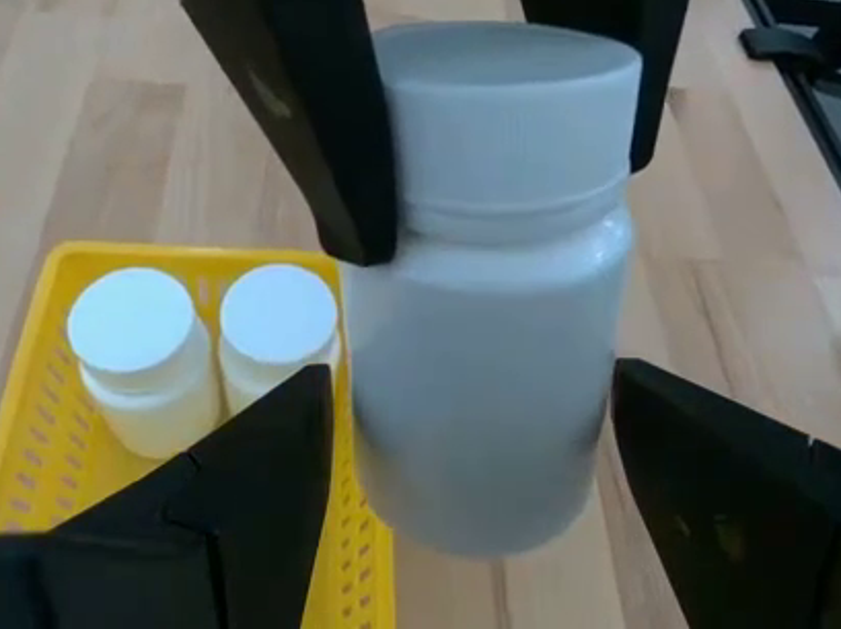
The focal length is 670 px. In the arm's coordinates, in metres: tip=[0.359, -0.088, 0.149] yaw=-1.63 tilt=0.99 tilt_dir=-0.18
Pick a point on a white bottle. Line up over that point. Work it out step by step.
White bottle: pixel (480, 319)
Where the gripper would land: (467, 382)
Error right in the image ~ -0.009 m
Error up in the image ~ -0.009 m, after correcting for the viewing angle (in raw pixels, the point is above the landing spot)
Image right, in the arm's axes = (cos(yaw), sin(yaw)) = (cos(-1.63), sin(-1.63)) = (-0.059, -0.998)
Image up, in the arm's axes = (-sin(yaw), cos(yaw)) = (0.998, -0.059)
Move = error right * image right + error up * image up = -0.009 * (-0.059, -0.998) + (-0.009) * (0.998, -0.059) = (-0.008, 0.010) m
New position = tip + move = (0.359, -0.088) + (-0.008, 0.010) = (0.351, -0.078) m
Distance to move = sqrt((-0.008)**2 + 0.010**2) = 0.013 m
Lined up before the move (within 0.02 m)? 0.013 < 0.02, so yes
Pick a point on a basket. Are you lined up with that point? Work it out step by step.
Basket: pixel (56, 465)
Where the gripper would land: (467, 382)
Error right in the image ~ -0.103 m
Error up in the image ~ 0.026 m, after correcting for the viewing angle (in raw pixels, the point is below the landing spot)
Image right, in the arm's axes = (cos(yaw), sin(yaw)) = (cos(-1.63), sin(-1.63)) = (-0.059, -0.998)
Image up, in the arm's axes = (-sin(yaw), cos(yaw)) = (0.998, -0.059)
Move = error right * image right + error up * image up = -0.103 * (-0.059, -0.998) + 0.026 * (0.998, -0.059) = (0.032, 0.101) m
New position = tip + move = (0.359, -0.088) + (0.032, 0.101) = (0.391, 0.013) m
Distance to move = sqrt(0.032**2 + 0.101**2) = 0.106 m
Lined up (within 0.02 m)? 0.106 >= 0.02, so no
